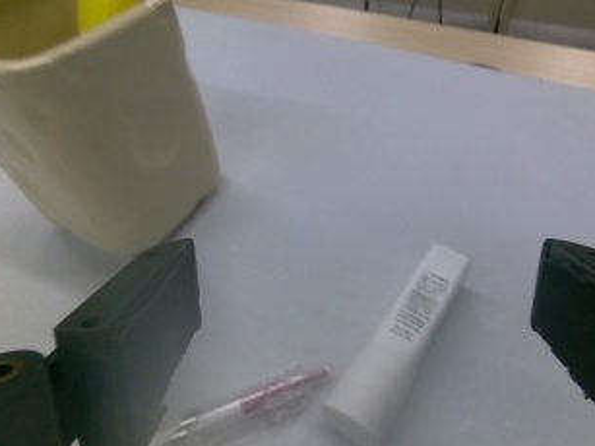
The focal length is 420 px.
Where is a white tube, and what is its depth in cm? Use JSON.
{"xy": [359, 408], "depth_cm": 14.4}
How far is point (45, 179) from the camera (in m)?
0.17
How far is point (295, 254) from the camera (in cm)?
21.5
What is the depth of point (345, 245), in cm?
21.8
